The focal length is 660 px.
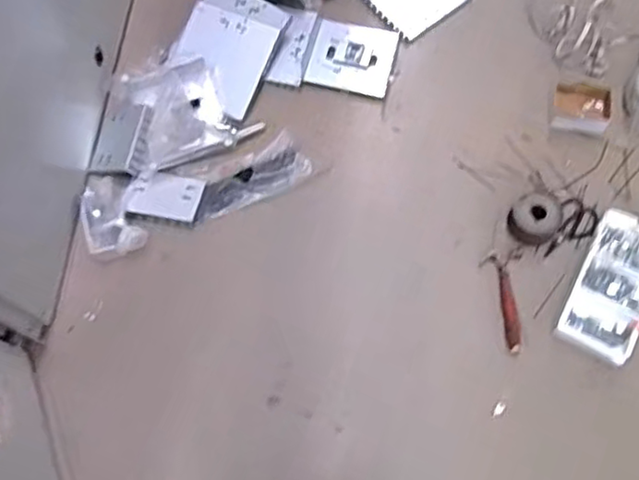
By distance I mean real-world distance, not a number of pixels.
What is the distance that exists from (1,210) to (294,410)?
3.081 feet

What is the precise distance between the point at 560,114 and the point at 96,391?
4.183ft

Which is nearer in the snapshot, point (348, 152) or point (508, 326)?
point (508, 326)

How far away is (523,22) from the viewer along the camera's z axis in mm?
1713

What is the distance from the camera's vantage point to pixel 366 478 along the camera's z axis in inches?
54.74

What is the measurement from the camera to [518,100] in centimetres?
163.4

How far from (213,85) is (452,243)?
701 mm

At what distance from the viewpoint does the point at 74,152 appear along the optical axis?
5.927 ft

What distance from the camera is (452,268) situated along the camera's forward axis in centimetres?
152.3

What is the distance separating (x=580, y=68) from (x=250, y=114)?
0.849 meters

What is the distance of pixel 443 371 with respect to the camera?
1.448 metres

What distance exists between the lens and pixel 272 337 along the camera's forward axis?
59.81 inches

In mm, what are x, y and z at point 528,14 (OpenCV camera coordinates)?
(555, -599, 1724)

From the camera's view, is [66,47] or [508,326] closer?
[508,326]

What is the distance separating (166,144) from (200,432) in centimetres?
67.5

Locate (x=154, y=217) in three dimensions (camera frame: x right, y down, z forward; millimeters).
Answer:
(-383, -53, 1537)

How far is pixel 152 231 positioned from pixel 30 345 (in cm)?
35.9

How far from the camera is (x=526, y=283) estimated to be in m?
1.482

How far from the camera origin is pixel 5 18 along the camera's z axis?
1.567 metres

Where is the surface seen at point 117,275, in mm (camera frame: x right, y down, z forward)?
(-457, 80, 1502)

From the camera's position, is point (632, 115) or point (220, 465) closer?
point (220, 465)
